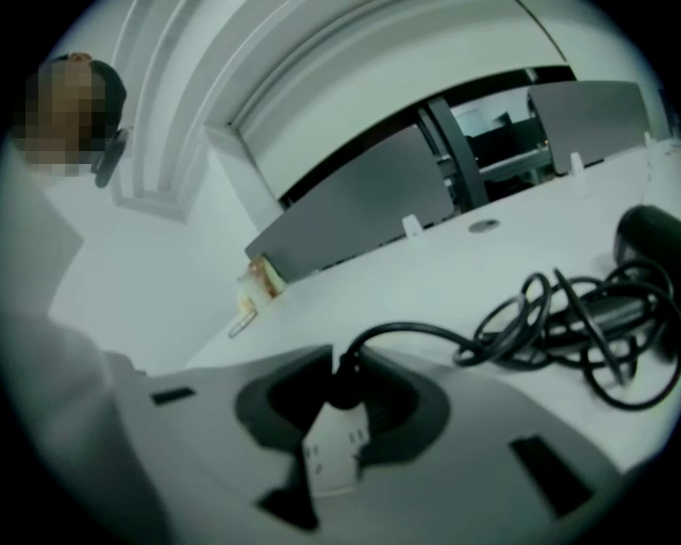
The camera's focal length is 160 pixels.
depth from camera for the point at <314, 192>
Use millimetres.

444 millimetres, roughly.

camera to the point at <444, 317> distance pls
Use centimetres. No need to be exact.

16 centimetres or so.

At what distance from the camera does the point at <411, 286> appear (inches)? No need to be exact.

The point at <411, 286> sits about 9 inches away.

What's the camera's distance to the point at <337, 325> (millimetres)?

Estimated at 254 millimetres.

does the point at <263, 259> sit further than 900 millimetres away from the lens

no

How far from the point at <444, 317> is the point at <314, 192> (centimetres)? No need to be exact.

They're about 45 centimetres apart.

